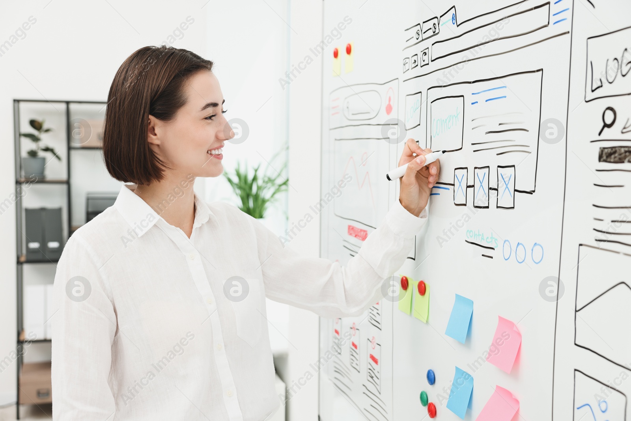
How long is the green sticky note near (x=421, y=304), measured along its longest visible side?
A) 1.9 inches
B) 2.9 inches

B)

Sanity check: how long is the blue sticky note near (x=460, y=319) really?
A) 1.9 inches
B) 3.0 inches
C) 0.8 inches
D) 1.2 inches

B)

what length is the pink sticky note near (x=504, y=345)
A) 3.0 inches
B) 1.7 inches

A)

